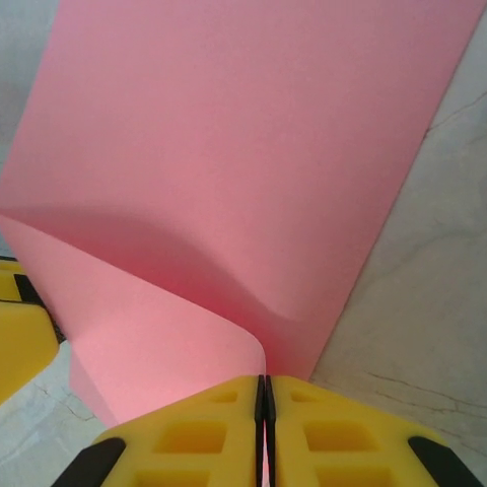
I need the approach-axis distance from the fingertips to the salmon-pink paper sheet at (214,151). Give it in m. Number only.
0.029

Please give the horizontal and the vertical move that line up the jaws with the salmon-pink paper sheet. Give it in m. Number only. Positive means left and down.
(0.012, -0.050)

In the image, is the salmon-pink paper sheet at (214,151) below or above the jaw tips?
above

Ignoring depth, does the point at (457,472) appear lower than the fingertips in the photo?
yes

